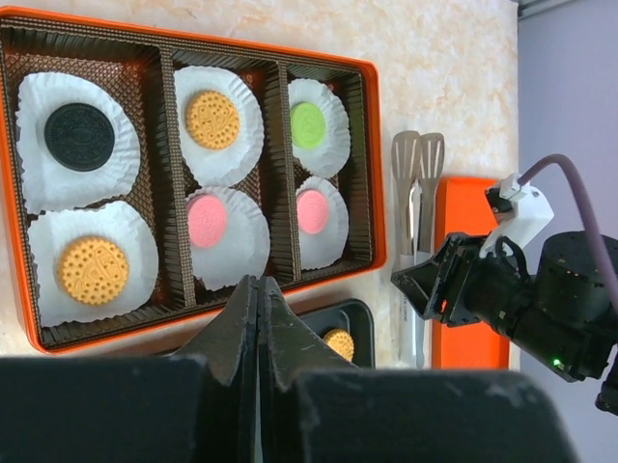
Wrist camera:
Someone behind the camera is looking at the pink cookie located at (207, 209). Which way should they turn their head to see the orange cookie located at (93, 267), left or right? left
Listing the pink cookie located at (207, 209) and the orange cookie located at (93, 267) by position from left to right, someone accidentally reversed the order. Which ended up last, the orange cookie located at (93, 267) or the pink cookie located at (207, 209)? the orange cookie
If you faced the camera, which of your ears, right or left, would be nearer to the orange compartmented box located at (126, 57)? right
